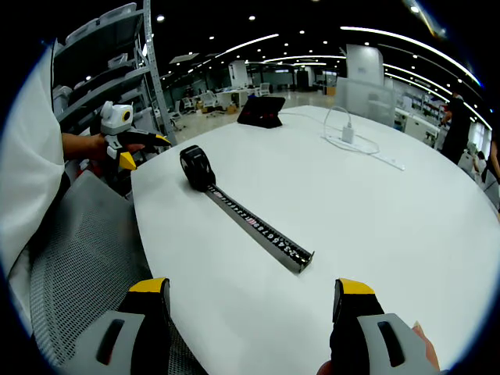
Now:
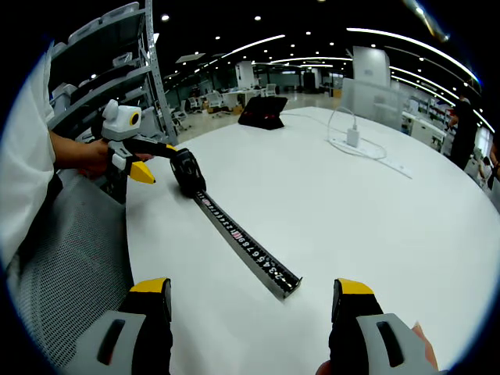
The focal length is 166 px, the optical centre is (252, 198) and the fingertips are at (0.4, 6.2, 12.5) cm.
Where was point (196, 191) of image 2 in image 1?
[207, 185]
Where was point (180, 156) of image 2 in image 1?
[192, 152]
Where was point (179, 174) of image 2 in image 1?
[190, 169]
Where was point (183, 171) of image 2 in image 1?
[195, 166]
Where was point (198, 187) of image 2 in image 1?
[209, 182]
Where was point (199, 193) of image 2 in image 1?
[210, 187]
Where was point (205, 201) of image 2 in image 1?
[217, 193]
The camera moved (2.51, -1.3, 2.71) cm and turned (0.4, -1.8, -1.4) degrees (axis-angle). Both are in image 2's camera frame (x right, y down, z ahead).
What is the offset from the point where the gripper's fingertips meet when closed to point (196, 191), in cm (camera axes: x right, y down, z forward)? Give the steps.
Match in image 1: (207, 185)
Lens distortion: too large to triangulate
Depth by eye ≈ 30.3 cm
Right of the camera ≈ -10.7 cm
Down from the camera ≈ -1.2 cm
From the fingertips = (right, down, depth) − fingertips = (-10.7, -1.2, 30.3) − (0.4, 6.2, 12.5) = (-11.1, -7.4, 17.8) cm
Between the fingers? no
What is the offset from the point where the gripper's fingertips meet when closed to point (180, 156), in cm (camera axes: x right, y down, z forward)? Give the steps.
Match in image 1: (192, 152)
Lens distortion: too large to triangulate
Depth by eye ≈ 28.5 cm
Right of the camera ≈ -13.5 cm
Down from the camera ≈ -7.9 cm
From the fingertips = (right, down, depth) − fingertips = (-13.5, -7.9, 28.5) − (0.4, 6.2, 12.5) = (-13.9, -14.1, 16.0) cm
Between the fingers? no
